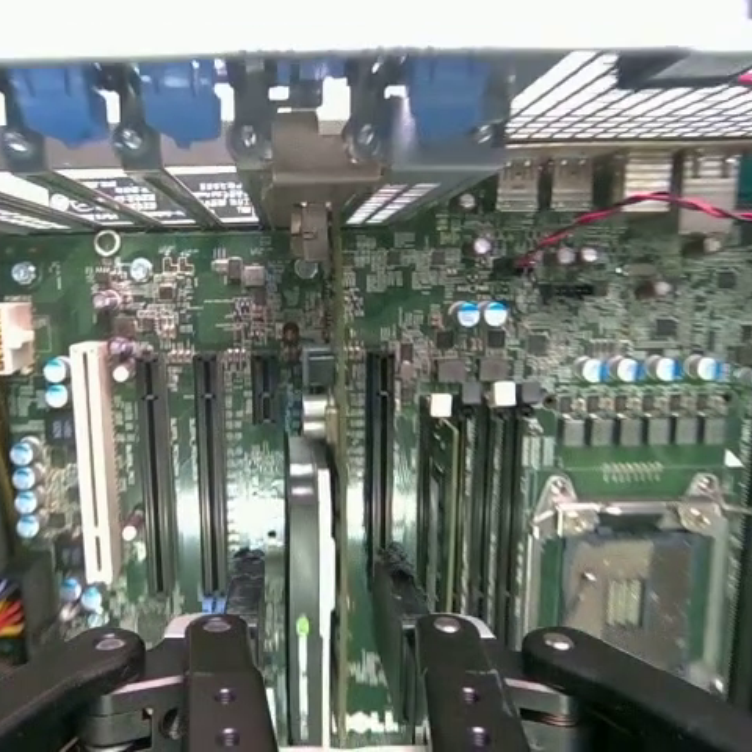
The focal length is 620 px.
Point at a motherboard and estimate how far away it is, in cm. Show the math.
Location: (535, 426)
Opposite edges: (17, 505), (750, 442)
Span in pixels = √((750 − 17)² + (505 − 442)²) = 736 px
True span ≈ 27.1 cm
Distance from the camera = focal length × true span / span in pixels = 620 × 27.1 / 736 = 22.8 cm
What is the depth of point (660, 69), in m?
0.082
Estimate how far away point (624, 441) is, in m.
0.220
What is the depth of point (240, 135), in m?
0.108
